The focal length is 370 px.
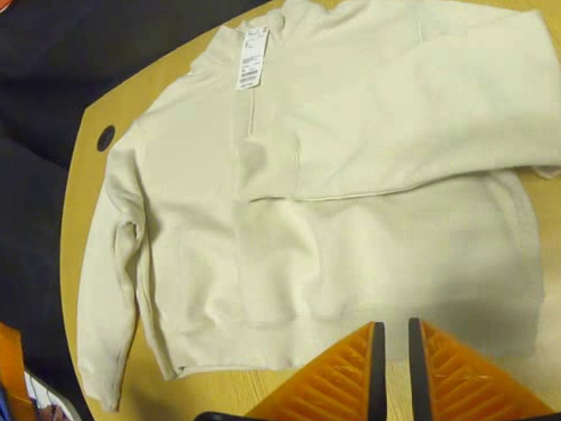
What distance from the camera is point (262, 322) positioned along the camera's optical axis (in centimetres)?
32.5

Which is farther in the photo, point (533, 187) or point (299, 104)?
point (299, 104)

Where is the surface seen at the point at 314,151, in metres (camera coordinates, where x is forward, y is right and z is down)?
(0.362, 0.033, -0.066)

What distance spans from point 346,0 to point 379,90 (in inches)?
7.62

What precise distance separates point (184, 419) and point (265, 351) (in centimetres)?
18.0

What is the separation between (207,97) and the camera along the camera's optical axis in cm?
50.2

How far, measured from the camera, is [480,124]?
0.903 ft

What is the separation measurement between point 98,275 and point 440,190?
495mm

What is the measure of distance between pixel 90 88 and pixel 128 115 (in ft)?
0.739

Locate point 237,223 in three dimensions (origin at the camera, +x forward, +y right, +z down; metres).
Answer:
(0.374, -0.045, 0.015)

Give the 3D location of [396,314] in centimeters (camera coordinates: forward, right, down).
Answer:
(27.4, 8.8, 9.7)

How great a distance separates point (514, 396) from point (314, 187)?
287 mm

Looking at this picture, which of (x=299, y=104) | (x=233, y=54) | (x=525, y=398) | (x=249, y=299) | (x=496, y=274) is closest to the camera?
(x=525, y=398)

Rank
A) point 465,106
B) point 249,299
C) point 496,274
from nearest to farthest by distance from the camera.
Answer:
point 496,274, point 465,106, point 249,299

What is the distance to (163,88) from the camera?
23.84 inches

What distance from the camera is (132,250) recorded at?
43.5 centimetres

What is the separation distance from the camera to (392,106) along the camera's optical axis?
33.2 centimetres

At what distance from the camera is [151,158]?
1.712ft

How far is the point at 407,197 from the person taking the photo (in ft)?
0.979

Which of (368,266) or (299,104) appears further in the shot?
(299,104)

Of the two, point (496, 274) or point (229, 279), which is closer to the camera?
point (496, 274)

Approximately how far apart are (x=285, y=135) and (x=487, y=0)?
1.053ft

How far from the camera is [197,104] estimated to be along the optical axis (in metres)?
0.510
